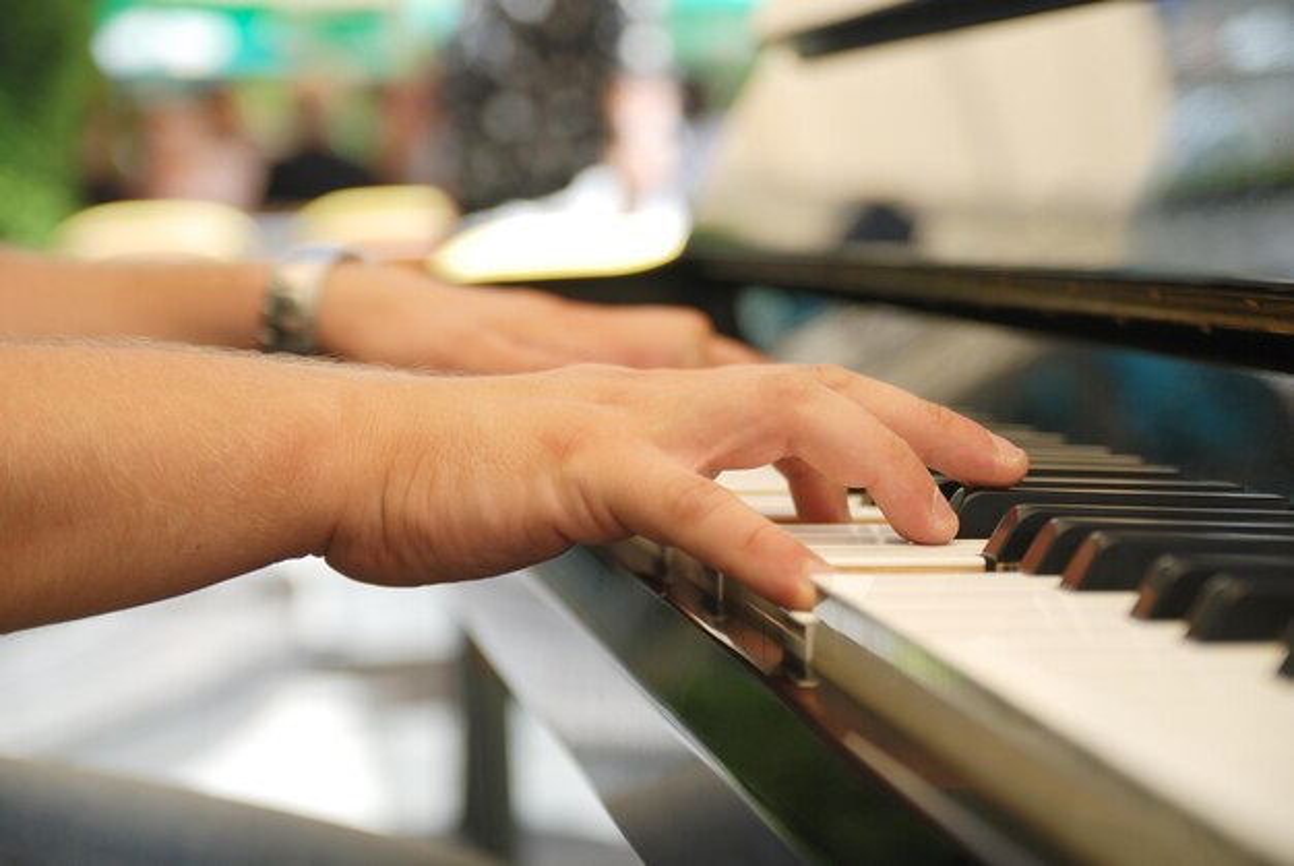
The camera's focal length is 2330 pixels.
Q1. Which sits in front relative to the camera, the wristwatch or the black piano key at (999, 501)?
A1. The black piano key.

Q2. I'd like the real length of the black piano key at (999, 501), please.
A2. 85 mm.

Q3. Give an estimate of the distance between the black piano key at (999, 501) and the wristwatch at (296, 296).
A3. 389 mm.

